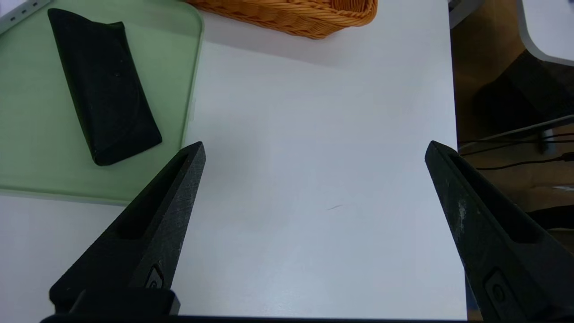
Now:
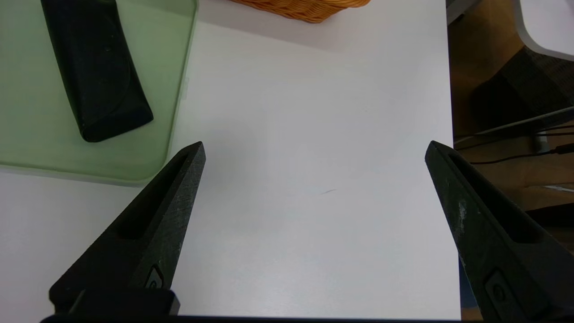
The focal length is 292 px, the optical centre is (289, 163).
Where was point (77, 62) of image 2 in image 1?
[89, 89]
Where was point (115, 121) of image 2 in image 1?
[125, 146]
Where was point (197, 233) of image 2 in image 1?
[207, 253]
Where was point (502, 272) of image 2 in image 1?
on the gripper
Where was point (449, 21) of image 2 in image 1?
[452, 25]
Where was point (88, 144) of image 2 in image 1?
[99, 168]
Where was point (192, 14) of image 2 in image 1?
[198, 34]
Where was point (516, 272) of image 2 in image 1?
on the gripper
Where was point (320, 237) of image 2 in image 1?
[327, 253]
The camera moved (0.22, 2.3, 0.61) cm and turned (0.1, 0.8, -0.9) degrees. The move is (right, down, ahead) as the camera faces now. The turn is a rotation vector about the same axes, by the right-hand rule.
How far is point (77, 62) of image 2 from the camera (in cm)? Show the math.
Same point in image 1: (89, 89)
Lens distortion: small
Without the rotation = (89, 89) rotated by (-0.1, -0.8, 0.9) degrees = (84, 86)
Shift in y = 86 − 62 = 24 px
Pixels from centre = 86 − 163 = -77 px
Depth = (focal length × move down − pixels from centre × move ahead) / shift = (292 × 2.3 − (-77) × 0.61) / 24 = (671.6 − (-46.97)) / 24 = 718.57 / 24 = 29.9 cm
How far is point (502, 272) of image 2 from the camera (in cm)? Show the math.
Same point in image 1: it moves with the camera, so can't triangulate
Estimated depth ≈ 7.2 cm
